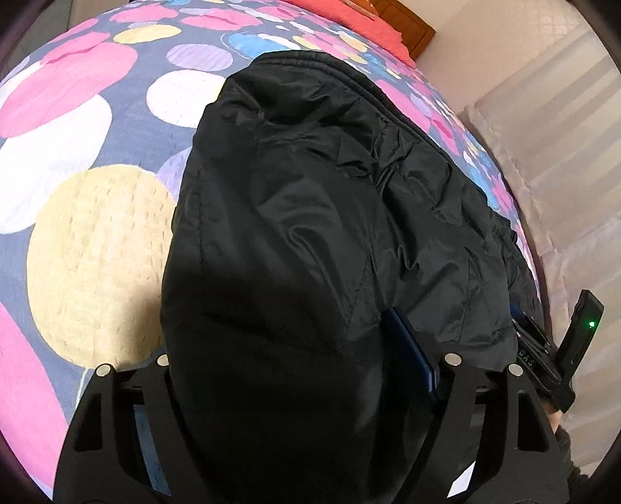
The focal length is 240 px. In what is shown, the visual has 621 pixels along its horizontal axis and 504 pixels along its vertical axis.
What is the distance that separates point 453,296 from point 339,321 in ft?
0.296

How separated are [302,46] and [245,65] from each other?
8.76 inches

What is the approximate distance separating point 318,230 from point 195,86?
0.165 m

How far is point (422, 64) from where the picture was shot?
118.0 centimetres

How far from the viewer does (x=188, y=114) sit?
0.134m

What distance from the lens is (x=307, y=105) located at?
0.135 meters

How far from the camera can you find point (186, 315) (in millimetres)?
74

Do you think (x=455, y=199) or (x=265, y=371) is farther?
(x=455, y=199)

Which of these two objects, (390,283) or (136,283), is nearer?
(136,283)

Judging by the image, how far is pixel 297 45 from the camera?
313 mm

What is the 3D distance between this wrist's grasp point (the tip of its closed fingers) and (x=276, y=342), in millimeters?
47

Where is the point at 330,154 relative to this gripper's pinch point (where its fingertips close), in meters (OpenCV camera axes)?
(0.013, -0.096, 0.014)

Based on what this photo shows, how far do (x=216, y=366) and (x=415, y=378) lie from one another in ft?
0.227

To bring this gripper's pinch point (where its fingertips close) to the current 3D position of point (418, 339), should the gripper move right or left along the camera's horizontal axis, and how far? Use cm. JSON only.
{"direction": "right", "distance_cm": 4.3}

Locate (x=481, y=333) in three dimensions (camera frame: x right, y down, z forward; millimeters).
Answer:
(127, 62, 137)

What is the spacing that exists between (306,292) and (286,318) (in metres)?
0.015

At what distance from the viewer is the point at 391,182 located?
155 millimetres

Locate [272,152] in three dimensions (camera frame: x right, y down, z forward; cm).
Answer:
(-2.2, -5.7, 13.0)

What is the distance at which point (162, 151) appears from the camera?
11.5 centimetres

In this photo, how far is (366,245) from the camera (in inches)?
4.98

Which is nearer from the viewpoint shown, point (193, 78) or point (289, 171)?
point (289, 171)

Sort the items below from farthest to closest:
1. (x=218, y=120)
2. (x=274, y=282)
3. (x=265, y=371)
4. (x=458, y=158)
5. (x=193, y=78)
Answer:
(x=458, y=158) → (x=193, y=78) → (x=218, y=120) → (x=274, y=282) → (x=265, y=371)

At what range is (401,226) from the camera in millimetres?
145

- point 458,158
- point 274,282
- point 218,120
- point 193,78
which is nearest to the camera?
point 274,282

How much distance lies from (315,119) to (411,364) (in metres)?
0.154

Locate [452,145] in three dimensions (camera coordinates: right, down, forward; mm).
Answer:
(355, -263, 482)

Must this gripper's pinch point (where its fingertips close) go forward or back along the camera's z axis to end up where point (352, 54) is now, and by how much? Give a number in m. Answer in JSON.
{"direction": "forward", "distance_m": 0.319}
